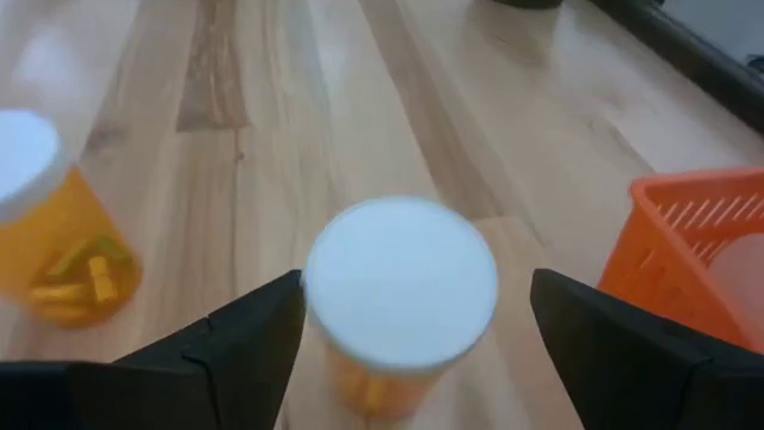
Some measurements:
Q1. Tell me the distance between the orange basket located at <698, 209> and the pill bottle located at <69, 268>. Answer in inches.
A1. about 9 inches

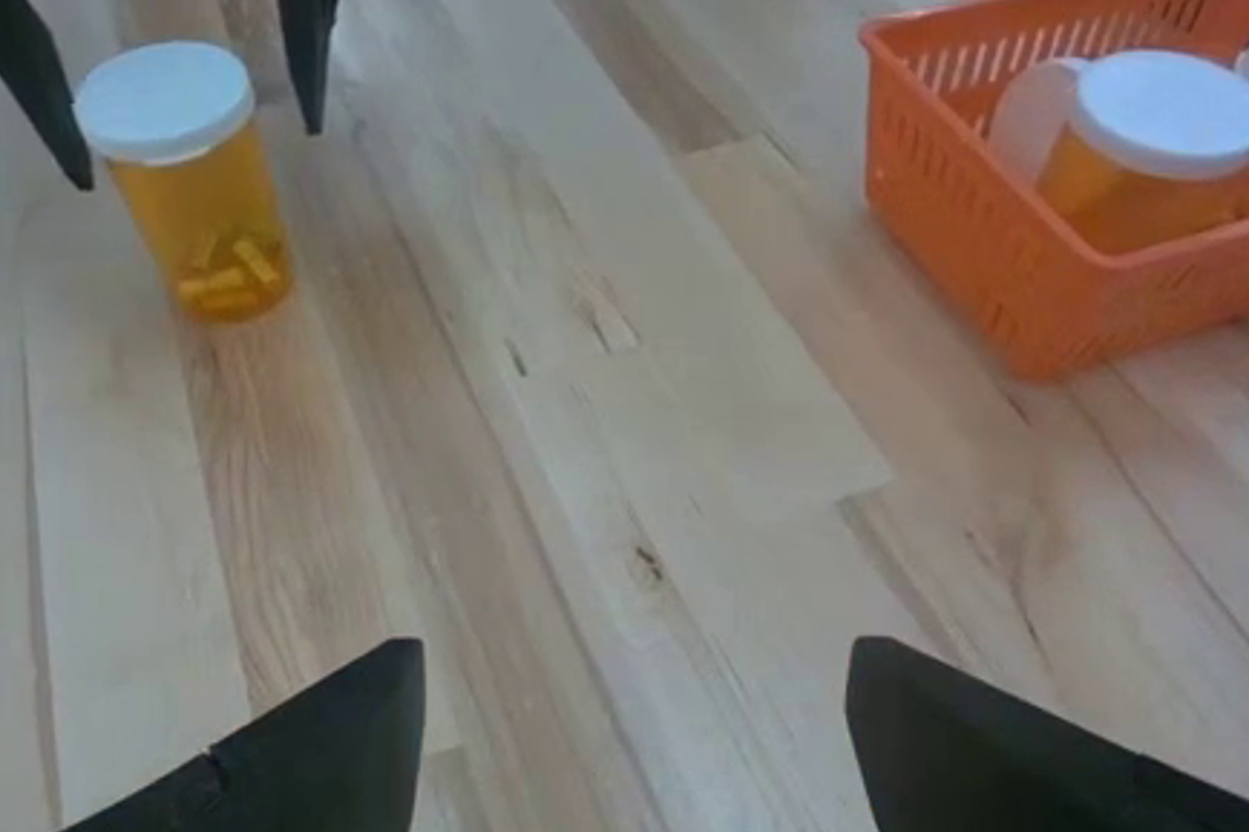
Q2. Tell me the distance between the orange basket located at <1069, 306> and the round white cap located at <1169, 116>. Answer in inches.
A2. about 2 inches

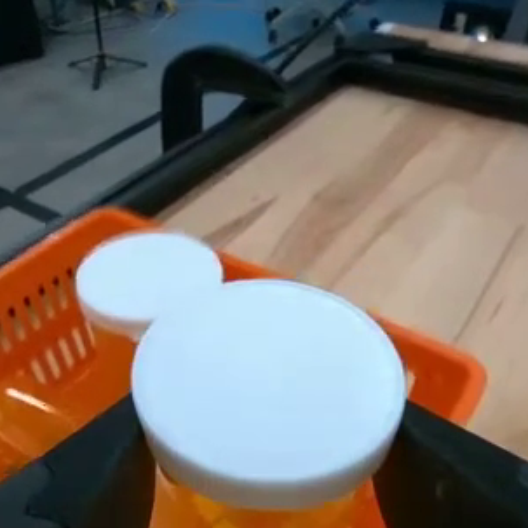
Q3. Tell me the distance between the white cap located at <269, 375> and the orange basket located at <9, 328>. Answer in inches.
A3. about 5 inches

